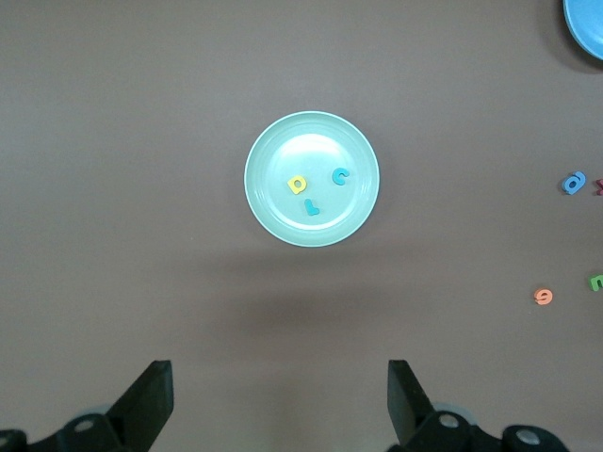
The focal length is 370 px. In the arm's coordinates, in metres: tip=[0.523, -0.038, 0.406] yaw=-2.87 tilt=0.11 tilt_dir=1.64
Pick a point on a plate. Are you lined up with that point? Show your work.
Plate: at (311, 169)
Where the gripper would land: (303, 219)
Error right in the picture ≈ 0.013 m
Error up in the picture ≈ 0.077 m
Picture right, in the arm's axes = (cos(yaw), sin(yaw)) = (cos(-2.87), sin(-2.87)) = (-0.963, -0.268)
Picture up, in the arm's axes = (-sin(yaw), cos(yaw)) = (0.268, -0.963)
Move = error right × picture right + error up × picture up = 0.013 × (-0.963, -0.268) + 0.077 × (0.268, -0.963) = (0.008, -0.078) m
New position = tip + move = (0.523, -0.038) + (0.008, -0.078) = (0.531, -0.116) m
Length of the move = √(0.008² + (-0.078)²) = 0.078 m
Lined up (within 0.02 m)? 0.078 ≥ 0.02, so no
